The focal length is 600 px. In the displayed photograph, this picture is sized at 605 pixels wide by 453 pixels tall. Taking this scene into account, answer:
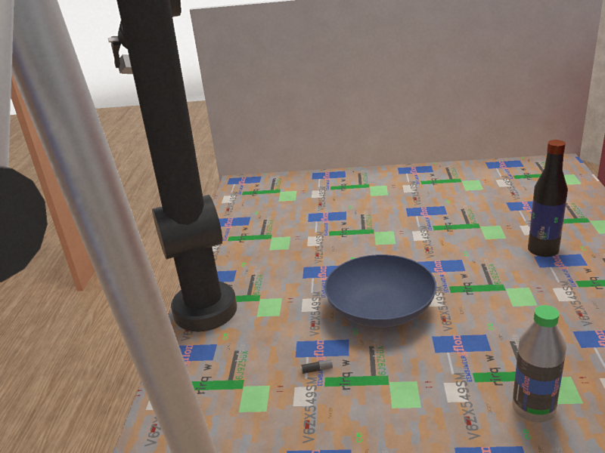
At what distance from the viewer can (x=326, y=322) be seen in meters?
1.078

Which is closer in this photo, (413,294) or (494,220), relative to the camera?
(413,294)

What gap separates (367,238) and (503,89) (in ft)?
1.839

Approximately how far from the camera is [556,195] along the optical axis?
1123mm

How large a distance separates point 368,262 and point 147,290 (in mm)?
696

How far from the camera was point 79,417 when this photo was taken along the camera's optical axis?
7.161 ft

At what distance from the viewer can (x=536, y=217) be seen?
1.164 meters

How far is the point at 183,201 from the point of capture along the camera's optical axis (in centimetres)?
97.0

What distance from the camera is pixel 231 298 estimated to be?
1108 mm

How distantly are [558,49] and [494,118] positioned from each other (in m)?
0.219

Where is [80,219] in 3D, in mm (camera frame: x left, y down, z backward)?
(172, -6, -464)

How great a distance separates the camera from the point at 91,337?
2.587m

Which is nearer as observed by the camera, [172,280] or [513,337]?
[513,337]

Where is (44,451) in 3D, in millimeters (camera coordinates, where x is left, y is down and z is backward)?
(885, 776, -2060)

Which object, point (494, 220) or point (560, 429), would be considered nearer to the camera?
point (560, 429)

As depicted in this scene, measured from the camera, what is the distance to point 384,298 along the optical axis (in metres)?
1.115

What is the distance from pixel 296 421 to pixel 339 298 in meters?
0.282
